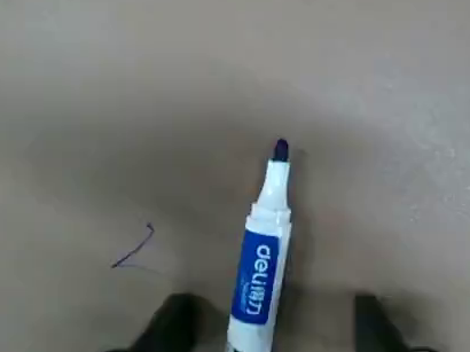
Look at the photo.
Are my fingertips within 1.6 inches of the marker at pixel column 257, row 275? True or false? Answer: True
